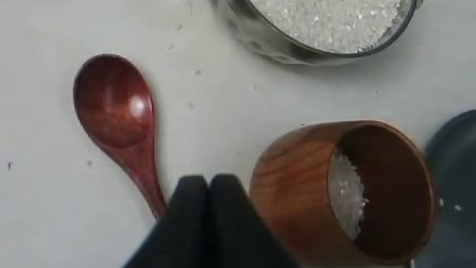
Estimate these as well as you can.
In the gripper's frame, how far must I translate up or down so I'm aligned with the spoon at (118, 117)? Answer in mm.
45 mm down.
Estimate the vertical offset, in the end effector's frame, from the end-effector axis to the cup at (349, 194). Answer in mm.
95 mm down.
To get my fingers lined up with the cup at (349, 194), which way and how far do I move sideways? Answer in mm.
81 mm to the right.
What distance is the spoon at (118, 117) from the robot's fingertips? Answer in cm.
Approx. 16.3 cm.
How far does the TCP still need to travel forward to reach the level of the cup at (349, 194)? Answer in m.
Approx. 0.155 m.
